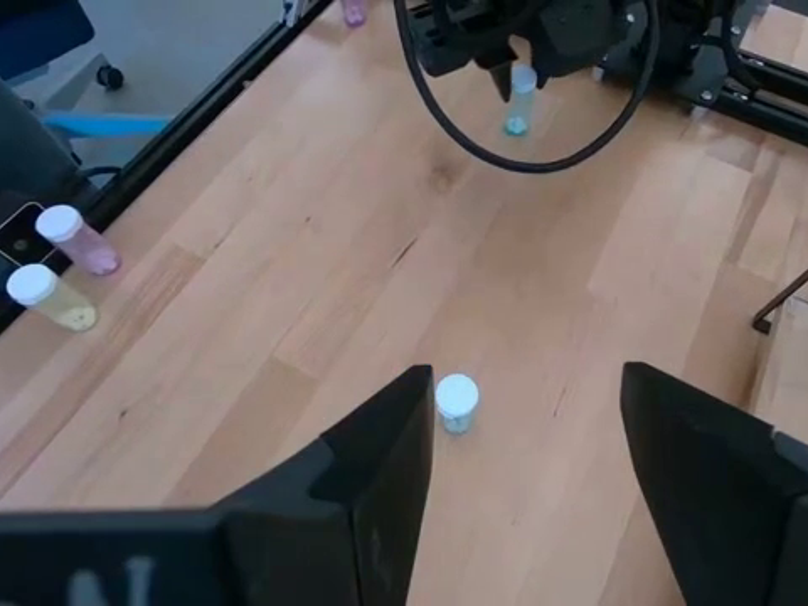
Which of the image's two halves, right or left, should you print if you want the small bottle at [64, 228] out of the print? Right
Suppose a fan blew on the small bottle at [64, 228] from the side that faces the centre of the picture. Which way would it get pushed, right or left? Left
